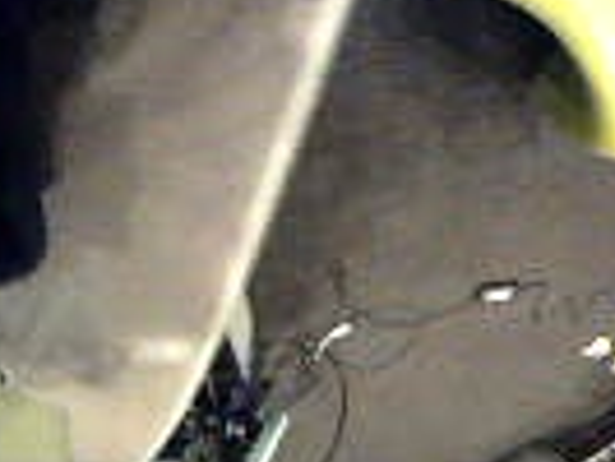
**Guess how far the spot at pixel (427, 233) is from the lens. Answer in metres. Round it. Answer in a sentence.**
Seen from the camera, the spot at pixel (427, 233) lies at a depth of 1.00 metres.

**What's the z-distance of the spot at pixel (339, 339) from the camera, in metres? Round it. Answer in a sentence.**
The camera is separated from the spot at pixel (339, 339) by 1.22 metres.

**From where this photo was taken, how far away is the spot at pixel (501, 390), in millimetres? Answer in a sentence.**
The distance between the lens and the spot at pixel (501, 390) is 1539 millimetres.

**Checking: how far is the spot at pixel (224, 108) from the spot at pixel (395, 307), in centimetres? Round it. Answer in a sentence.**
Taking depth into account, the spot at pixel (224, 108) and the spot at pixel (395, 307) are 115 centimetres apart.

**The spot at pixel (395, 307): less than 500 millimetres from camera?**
Nope

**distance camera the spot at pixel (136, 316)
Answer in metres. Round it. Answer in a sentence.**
The depth of the spot at pixel (136, 316) is 0.12 metres.

